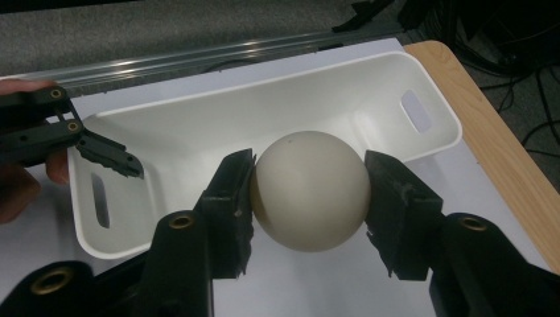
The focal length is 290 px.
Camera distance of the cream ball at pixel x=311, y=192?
82 mm
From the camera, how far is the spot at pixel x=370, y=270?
265 mm
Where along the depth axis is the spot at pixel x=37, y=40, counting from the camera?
1145 mm
